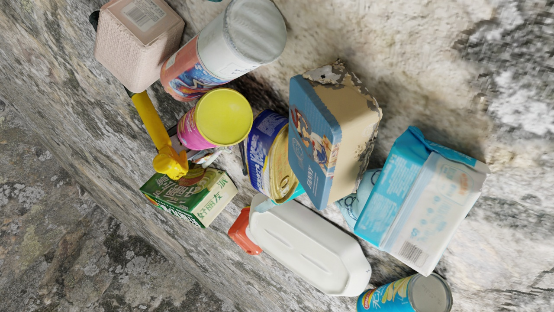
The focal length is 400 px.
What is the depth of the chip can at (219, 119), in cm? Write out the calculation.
Edges: (178, 121), (253, 121)
True size parallel to the image plane ≈ 10.8 cm
Apparent size = 253 - 178 = 75 px
Distance from the camera = focal length × true size / apparent size = 400 × 10.8 / 75 = 57.6 cm
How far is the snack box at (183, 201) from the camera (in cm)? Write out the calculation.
Edges: (140, 190), (237, 190)
True size parallel to the image plane ≈ 22.1 cm
Apparent size = 237 - 140 = 97 px
Distance from the camera = focal length × true size / apparent size = 400 × 22.1 / 97 = 91.1 cm
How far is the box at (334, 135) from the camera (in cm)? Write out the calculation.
Edges: (335, 61), (334, 201)
True size parallel to the image plane ≈ 15.7 cm
Apparent size = √((335 - 334)² + (201 - 61)²) = 140 px
Distance from the camera = focal length × true size / apparent size = 400 × 15.7 / 140 = 44.9 cm
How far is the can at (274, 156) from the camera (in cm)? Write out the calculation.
Edges: (263, 110), (279, 203)
True size parallel to the image plane ≈ 13.3 cm
Apparent size = √((279 - 263)² + (203 - 110)²) = 94 px
Distance from the camera = focal length × true size / apparent size = 400 × 13.3 / 94 = 56.6 cm
